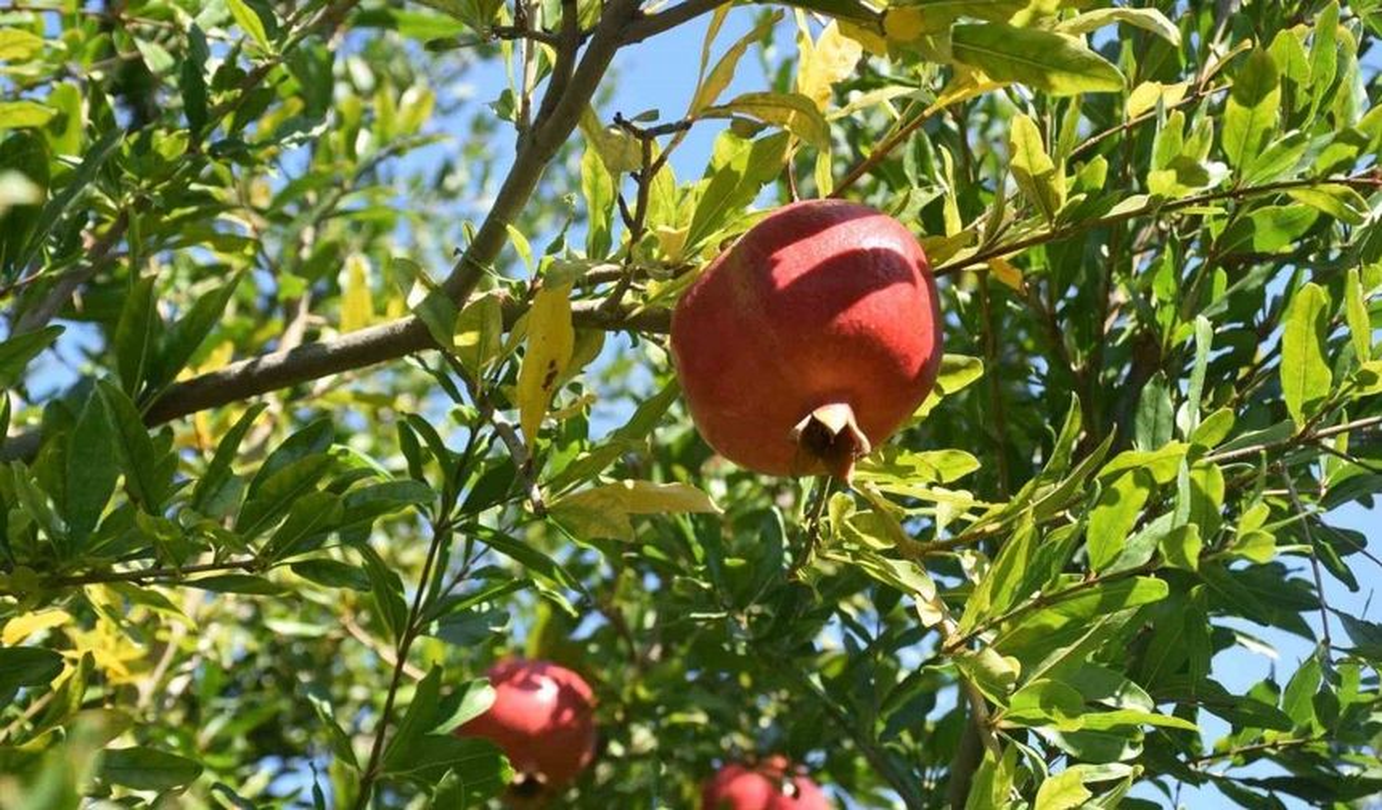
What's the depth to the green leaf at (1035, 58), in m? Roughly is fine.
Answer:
0.74 m.
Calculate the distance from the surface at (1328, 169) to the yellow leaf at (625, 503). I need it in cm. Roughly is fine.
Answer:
27 cm.
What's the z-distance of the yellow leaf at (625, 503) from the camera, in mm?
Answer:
803 mm.
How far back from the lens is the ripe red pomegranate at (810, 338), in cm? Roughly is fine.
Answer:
73 cm.
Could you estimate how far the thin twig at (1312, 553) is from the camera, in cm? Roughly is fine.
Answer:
82 cm.
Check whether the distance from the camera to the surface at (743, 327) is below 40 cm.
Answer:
No.
